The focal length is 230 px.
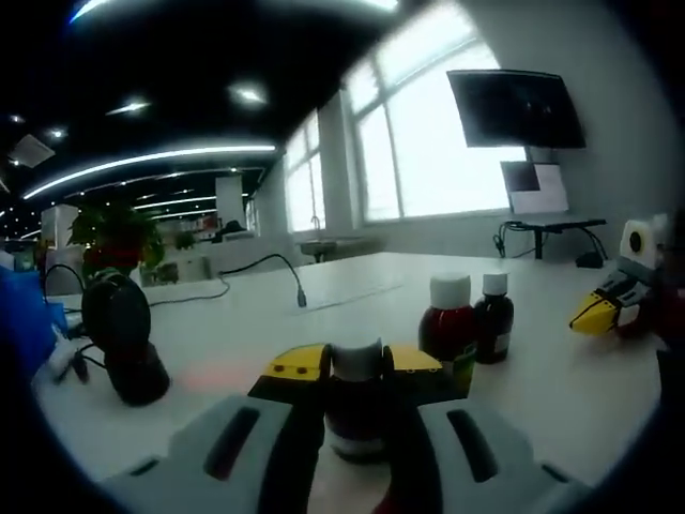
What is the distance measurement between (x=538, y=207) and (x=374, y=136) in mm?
1692

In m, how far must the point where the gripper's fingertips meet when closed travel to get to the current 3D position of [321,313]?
0.32

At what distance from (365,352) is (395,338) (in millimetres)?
207

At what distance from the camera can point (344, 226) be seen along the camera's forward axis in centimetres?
249.9

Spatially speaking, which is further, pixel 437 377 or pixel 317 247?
pixel 317 247

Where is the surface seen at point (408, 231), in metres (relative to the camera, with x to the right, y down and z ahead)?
(0.492, -0.156, 1.818)

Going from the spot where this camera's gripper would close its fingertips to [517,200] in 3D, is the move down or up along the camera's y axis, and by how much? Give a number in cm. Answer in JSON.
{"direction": "up", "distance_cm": 25.9}

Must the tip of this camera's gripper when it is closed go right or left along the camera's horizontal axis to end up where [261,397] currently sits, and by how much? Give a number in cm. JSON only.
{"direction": "left", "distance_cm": 2.8}

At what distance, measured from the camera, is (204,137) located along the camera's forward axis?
261.1 cm

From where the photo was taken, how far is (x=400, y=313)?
15.02 inches

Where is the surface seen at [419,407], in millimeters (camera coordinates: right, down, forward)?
(23, 52, 60)

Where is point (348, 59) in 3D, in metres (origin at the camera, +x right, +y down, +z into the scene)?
(-0.002, -2.333, 2.034)

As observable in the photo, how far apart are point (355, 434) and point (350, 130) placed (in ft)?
8.59

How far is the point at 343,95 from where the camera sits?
224.1 cm

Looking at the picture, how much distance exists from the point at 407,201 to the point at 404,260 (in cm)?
101.6

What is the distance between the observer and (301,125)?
3.21 meters

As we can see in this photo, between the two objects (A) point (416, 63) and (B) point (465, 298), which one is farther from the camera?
(A) point (416, 63)

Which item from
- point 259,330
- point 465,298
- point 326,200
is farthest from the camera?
point 326,200

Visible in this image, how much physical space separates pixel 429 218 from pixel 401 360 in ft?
5.46

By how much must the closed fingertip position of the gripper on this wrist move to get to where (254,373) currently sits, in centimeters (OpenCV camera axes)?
(-11.0, 9.5, 10.0)

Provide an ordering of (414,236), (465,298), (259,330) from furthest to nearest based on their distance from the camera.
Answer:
(414,236), (259,330), (465,298)

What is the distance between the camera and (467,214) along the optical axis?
1351 millimetres

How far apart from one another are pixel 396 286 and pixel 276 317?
0.997 feet

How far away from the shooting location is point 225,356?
10.25 inches

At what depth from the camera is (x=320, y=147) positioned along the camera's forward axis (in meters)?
2.73

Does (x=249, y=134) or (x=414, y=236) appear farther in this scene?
(x=249, y=134)

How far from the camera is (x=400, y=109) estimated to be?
166.5 cm
